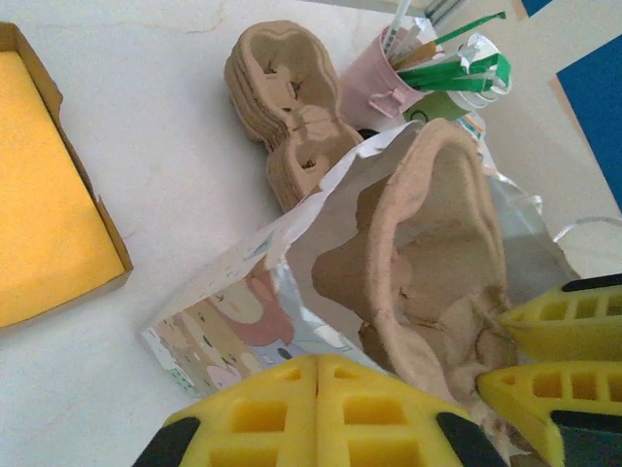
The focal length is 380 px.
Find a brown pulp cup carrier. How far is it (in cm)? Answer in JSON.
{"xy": [279, 72], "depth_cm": 41.7}
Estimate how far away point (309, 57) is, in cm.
40.5
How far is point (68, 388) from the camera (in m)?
0.28
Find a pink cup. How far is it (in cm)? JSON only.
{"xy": [376, 96], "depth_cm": 44.3}
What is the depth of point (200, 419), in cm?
6.3
